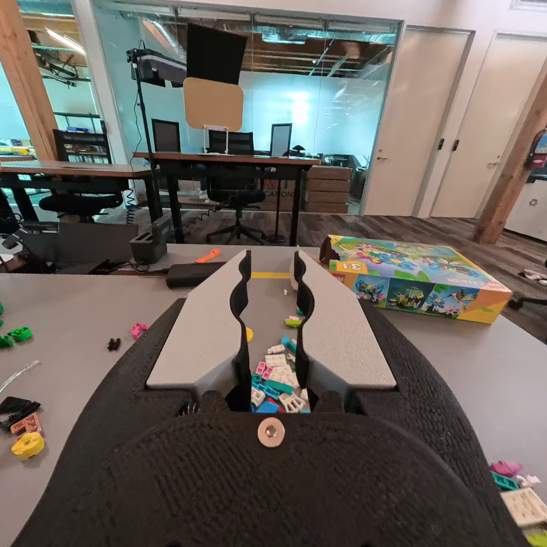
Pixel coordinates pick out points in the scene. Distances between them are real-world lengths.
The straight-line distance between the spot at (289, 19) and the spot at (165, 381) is 4.2 m.
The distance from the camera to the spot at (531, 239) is 3.1 m.
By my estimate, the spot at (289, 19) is 2.8 m from the camera.
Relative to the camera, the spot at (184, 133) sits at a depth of 3.3 m.
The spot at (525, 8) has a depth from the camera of 2.8 m.
